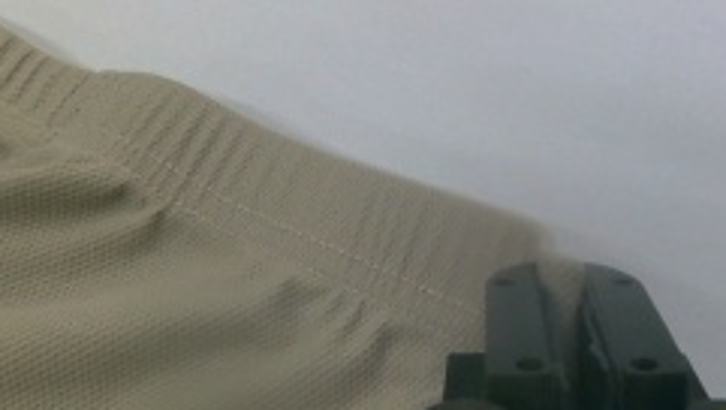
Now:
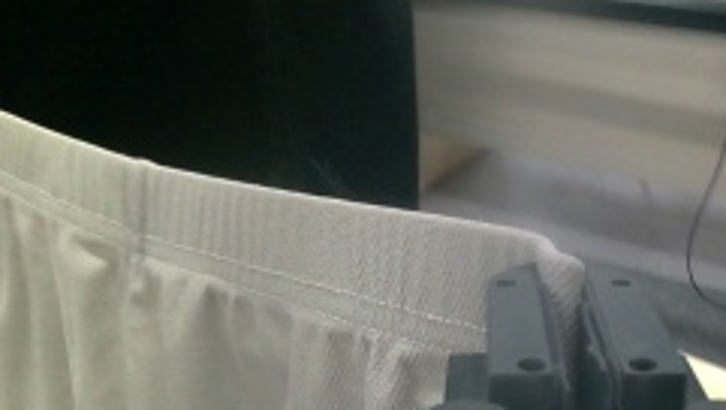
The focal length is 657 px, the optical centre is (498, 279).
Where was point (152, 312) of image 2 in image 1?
moved
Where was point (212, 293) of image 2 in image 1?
moved
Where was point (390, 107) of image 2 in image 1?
out of view
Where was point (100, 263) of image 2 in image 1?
moved
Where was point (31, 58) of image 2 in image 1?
out of view
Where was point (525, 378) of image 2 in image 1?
on the gripper
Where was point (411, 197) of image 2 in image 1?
out of view
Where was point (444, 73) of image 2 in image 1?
out of view
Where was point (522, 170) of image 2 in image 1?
out of view
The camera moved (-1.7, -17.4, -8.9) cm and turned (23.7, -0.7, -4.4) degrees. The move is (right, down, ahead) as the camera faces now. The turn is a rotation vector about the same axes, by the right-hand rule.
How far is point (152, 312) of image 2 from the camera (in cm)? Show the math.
In image 1: it moved, so can't triangulate
Depth by eye ≈ 17.1 cm
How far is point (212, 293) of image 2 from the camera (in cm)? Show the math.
In image 1: it moved, so can't triangulate
Depth by eye ≈ 16.3 cm
